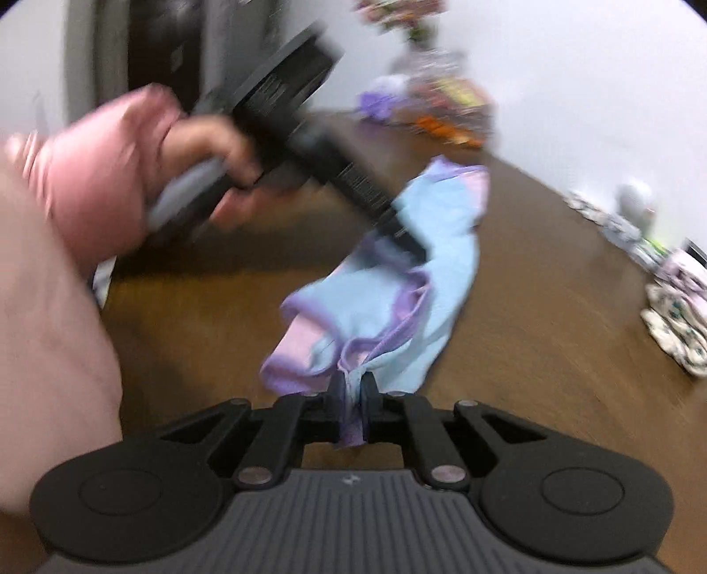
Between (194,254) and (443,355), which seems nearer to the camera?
(443,355)

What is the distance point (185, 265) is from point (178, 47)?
376.6cm

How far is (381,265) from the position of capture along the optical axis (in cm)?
26.4

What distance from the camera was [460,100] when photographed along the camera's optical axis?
26.88 inches

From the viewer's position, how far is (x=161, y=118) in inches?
7.98

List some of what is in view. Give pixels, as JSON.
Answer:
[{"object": "garment", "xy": [446, 264]}]

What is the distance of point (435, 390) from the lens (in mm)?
197

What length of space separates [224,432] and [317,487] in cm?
2.9

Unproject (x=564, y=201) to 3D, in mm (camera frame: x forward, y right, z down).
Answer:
(534, 415, -191)

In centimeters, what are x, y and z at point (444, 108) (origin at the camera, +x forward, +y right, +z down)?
(72.1, 23.1, -48.3)

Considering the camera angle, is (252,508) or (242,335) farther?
(242,335)

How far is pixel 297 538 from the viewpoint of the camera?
0.04m

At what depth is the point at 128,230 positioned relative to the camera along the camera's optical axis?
216 mm

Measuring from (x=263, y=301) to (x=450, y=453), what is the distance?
0.20 meters

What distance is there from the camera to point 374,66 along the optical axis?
4.021 ft

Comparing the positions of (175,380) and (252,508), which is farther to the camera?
(175,380)

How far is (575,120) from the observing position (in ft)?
1.74

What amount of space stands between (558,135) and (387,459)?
77.3cm
